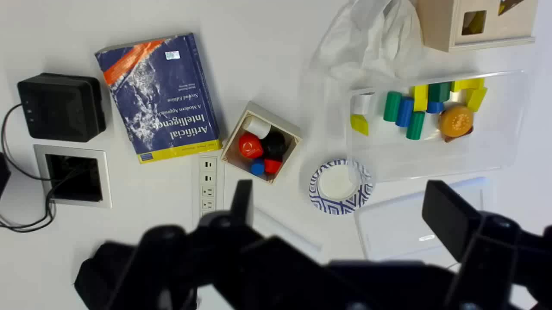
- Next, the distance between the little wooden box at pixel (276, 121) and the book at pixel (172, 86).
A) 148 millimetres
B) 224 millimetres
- B
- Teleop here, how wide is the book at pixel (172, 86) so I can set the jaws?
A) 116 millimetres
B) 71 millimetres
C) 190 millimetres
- C
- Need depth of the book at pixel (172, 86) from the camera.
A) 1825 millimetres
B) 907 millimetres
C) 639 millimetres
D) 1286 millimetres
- C
